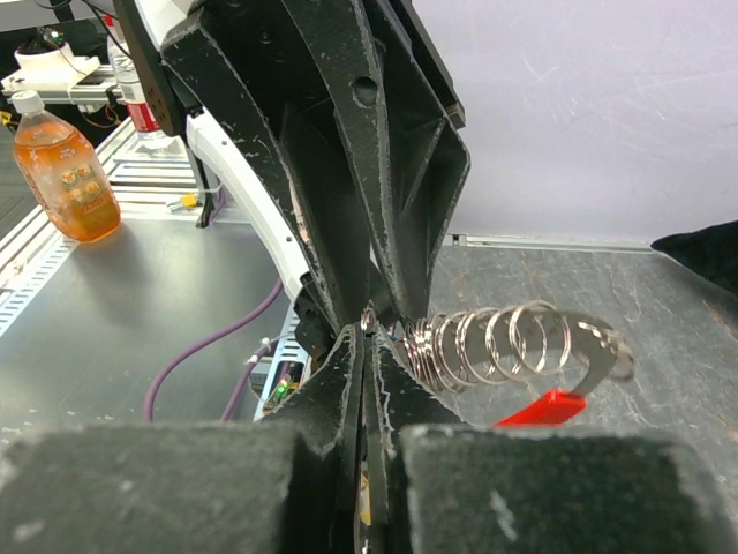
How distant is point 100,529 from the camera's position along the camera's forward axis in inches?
1.16

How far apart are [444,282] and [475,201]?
6.58 inches

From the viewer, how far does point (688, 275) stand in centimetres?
62.2

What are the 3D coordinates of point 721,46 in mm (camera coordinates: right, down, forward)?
(395, -258, 554)

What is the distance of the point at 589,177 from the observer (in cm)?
68.4

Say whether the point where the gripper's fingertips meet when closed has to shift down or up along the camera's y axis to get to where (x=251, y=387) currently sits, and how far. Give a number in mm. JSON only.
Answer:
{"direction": "down", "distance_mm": 98}

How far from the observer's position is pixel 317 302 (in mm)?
410

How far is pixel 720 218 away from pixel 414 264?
71.5 centimetres

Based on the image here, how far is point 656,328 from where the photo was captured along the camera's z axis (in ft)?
1.85

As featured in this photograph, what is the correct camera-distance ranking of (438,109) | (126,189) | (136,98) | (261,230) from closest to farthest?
(438,109) < (261,230) < (126,189) < (136,98)

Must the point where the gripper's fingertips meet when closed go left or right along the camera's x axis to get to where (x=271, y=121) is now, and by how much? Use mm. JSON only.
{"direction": "left", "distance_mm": 32}

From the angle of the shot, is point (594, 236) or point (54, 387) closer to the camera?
point (54, 387)

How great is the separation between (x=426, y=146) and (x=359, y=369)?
0.353 ft

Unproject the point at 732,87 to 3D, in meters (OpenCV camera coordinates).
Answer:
(0.428, -0.223, 0.581)

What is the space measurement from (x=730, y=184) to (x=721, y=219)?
0.06 metres

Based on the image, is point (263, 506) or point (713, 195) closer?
point (263, 506)

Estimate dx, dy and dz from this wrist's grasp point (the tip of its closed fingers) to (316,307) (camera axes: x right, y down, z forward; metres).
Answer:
(-0.043, 0.008, 0.268)

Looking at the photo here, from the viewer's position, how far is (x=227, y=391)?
1.708 feet

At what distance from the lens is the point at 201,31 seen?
6.09 inches

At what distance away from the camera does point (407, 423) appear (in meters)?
0.08

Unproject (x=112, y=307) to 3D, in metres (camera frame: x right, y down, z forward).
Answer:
(-0.319, 0.038, 0.617)

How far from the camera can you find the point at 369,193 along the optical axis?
160 mm

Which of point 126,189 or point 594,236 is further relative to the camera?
point 126,189

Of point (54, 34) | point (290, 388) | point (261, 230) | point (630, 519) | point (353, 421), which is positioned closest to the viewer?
point (630, 519)

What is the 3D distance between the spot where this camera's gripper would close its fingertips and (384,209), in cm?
4.1

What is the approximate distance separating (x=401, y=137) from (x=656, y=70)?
545mm

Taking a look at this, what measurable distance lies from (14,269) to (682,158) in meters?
0.91
